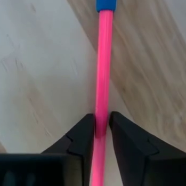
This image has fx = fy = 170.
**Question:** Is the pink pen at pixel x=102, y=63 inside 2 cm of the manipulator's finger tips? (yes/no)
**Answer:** No.

